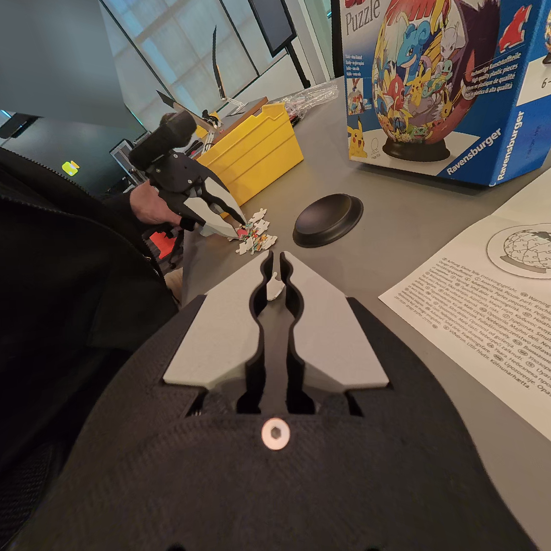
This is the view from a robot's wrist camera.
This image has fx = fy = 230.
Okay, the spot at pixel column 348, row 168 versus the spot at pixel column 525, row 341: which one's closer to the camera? The spot at pixel column 525, row 341.
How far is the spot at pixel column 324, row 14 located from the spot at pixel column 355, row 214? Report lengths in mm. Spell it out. Five thousand three hundred ninety millimetres.
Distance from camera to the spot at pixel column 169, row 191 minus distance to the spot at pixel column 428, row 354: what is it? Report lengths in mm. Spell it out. One hundred eighty-four millimetres.
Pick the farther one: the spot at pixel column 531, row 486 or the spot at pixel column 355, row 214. The spot at pixel column 355, row 214.
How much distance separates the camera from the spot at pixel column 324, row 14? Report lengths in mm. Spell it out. Three thousand six hundred eighty-six millimetres.
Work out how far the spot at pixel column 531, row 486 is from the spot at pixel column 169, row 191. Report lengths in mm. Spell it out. Three hundred ninety-five millimetres.
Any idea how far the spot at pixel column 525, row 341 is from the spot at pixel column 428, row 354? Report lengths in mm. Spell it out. Forty-four millimetres.
